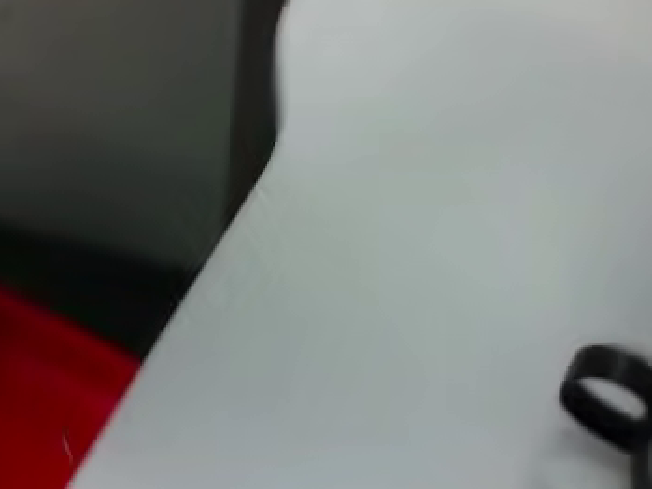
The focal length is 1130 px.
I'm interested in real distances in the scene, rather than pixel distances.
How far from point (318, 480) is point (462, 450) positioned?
0.131 feet

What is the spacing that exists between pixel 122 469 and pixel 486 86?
161 millimetres

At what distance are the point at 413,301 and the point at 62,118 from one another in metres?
0.678

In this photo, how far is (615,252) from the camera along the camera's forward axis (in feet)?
1.095

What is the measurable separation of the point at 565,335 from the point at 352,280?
0.062 metres

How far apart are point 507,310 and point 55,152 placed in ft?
2.427

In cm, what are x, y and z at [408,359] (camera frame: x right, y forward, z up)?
(2.3, 31.6, -3.2)

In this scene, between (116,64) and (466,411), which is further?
(116,64)

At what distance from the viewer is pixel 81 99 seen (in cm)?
91.3

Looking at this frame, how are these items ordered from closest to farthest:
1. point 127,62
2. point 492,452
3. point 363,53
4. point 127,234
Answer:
point 492,452, point 363,53, point 127,62, point 127,234

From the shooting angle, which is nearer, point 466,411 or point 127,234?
point 466,411

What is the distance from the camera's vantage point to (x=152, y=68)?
2.779ft

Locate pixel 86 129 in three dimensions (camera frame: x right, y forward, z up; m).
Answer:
(-0.201, 0.951, 0.096)

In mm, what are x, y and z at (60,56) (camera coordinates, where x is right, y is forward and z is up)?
(-203, 871, 144)

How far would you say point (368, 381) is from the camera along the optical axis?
1.023 feet

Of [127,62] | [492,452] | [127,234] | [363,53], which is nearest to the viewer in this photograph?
[492,452]

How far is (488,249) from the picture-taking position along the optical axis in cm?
33.2

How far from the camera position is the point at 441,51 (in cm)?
36.1

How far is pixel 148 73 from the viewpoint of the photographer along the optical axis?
0.856 m

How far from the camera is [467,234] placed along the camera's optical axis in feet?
1.094

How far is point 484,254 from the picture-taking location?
33.1 cm

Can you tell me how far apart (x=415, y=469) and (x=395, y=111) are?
0.368 ft

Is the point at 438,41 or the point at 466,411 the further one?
the point at 438,41
